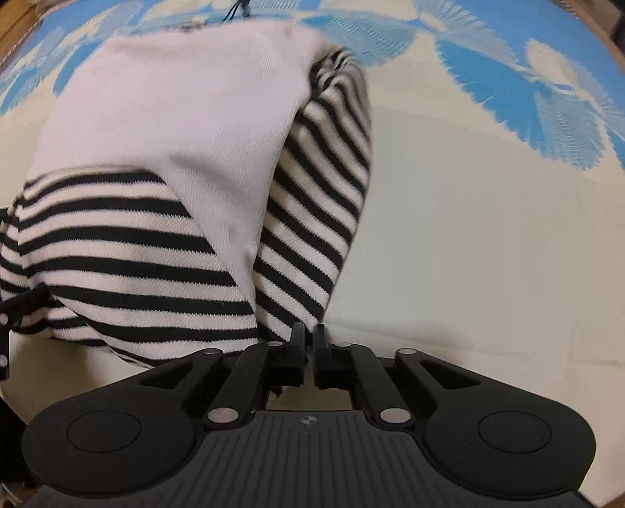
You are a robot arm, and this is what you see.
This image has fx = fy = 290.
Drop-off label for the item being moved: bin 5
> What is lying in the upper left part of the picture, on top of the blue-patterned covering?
It is a piece of knitted fabric, with a plain pale part and black-and-white stripes.
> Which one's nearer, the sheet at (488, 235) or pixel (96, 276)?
Pixel (96, 276).
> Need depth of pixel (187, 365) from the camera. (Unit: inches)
3 inches.
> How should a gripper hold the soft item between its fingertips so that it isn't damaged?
Pinch gently, without yanking
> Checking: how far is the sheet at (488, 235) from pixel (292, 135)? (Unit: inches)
6 inches.
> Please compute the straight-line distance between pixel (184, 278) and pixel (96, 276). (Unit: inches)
2 inches.
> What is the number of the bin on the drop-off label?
Bin 5
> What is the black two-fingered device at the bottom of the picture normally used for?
It is used for grasping and moving objects.
